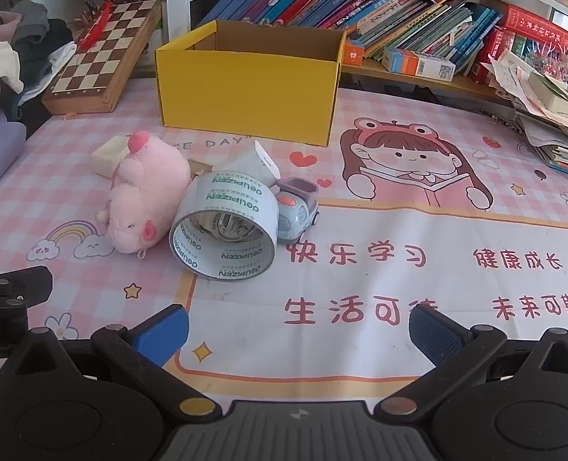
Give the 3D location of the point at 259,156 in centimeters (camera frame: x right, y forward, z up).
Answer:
(-2.2, 29.9, 6.6)

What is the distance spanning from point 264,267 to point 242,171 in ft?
0.30

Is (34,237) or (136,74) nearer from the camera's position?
(34,237)

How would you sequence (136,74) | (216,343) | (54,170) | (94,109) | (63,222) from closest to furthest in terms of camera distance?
(216,343)
(63,222)
(54,170)
(94,109)
(136,74)

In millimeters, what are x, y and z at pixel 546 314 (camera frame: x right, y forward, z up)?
(269, 269, -88)

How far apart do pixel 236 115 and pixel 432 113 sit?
366mm

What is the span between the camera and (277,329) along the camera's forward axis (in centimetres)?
25.7

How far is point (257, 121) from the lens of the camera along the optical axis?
43.3 cm

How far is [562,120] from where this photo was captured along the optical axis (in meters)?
0.41

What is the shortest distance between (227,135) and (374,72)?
1.120 feet

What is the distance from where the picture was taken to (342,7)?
567 millimetres

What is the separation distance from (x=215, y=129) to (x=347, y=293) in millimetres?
297

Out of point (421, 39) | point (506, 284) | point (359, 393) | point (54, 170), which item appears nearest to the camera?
point (359, 393)

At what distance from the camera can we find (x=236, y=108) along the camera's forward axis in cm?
42.5

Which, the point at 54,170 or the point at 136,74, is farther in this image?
the point at 136,74

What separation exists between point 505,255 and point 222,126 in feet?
1.29

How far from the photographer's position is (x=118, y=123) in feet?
1.55

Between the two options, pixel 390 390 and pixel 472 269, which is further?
pixel 472 269

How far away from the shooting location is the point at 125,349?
0.08 meters

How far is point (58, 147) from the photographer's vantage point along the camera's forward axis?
0.42 m

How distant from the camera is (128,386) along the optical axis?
0.07 meters

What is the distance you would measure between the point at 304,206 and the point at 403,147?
0.787 ft

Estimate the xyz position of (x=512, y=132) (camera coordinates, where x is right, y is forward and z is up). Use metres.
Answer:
(0.463, 0.562, 0.199)
